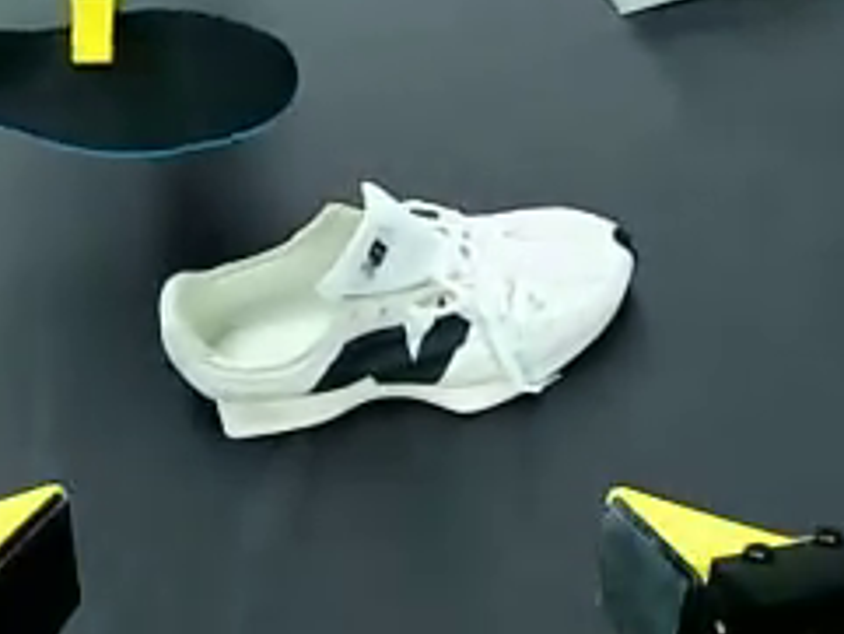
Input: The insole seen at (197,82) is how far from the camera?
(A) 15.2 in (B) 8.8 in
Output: (A)
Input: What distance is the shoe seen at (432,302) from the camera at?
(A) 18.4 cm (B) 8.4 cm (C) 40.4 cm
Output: (C)
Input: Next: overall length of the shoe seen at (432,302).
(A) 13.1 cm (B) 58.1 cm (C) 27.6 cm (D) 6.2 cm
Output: (C)
